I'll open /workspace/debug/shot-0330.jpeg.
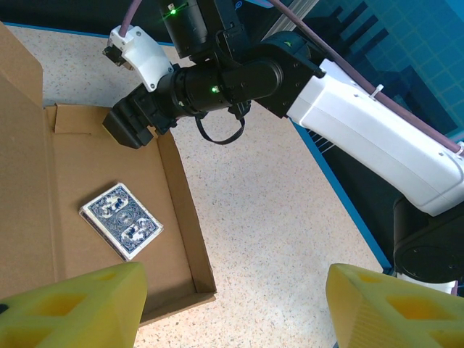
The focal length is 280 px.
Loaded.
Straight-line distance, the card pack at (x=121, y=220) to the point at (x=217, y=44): 24.8 cm.
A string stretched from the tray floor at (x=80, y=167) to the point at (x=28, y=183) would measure 11.3 cm.
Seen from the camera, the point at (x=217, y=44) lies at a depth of 27.2 cm.
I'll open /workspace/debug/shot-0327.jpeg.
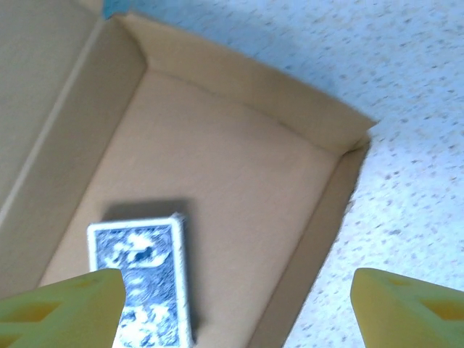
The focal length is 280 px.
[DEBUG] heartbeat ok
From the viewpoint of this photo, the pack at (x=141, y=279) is 18.8 cm away.
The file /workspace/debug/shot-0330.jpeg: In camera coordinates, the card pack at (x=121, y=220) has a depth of 37.0 cm.
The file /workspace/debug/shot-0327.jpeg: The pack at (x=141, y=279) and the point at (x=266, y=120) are 13.9 cm apart.
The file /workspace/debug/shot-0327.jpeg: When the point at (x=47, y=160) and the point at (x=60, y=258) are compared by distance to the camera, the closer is the point at (x=47, y=160).
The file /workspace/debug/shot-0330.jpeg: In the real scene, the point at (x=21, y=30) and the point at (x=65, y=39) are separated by 6.0 cm, point to point.
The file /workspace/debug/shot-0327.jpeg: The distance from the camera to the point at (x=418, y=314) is 6.2 cm.
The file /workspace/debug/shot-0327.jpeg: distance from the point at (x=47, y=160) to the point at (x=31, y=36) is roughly 7.0 cm
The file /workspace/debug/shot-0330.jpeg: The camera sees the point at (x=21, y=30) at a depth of 44.4 cm.
